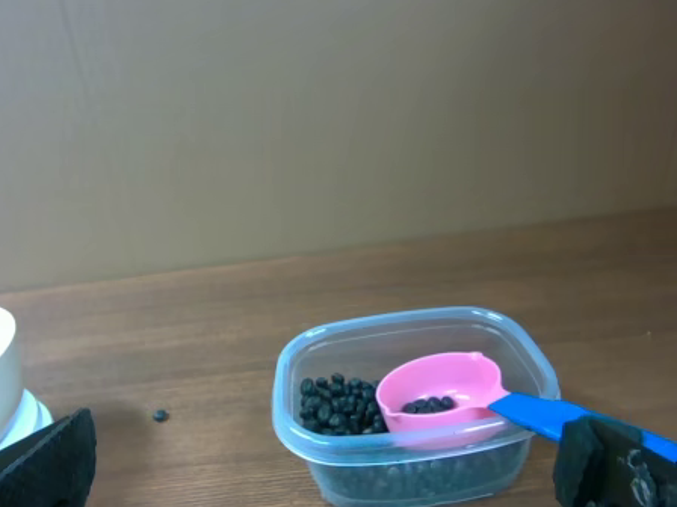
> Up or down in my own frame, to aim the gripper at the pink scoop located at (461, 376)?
Go down.
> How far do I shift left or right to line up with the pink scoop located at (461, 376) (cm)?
Maybe 8.2cm right.
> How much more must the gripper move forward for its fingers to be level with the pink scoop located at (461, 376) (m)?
Estimated 0.187m.
